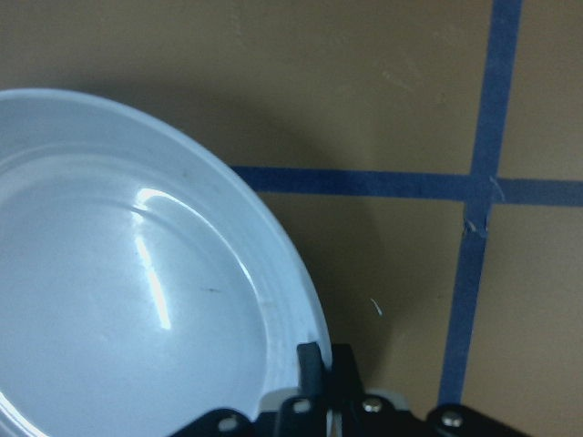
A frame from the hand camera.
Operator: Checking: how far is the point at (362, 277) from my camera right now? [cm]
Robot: 17 cm.
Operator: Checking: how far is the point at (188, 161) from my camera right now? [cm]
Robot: 17 cm.
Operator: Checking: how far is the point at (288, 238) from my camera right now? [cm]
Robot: 17 cm.
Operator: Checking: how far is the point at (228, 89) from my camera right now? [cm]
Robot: 16 cm.
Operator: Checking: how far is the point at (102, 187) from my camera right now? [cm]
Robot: 17 cm.
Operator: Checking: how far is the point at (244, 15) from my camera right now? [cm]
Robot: 15 cm.
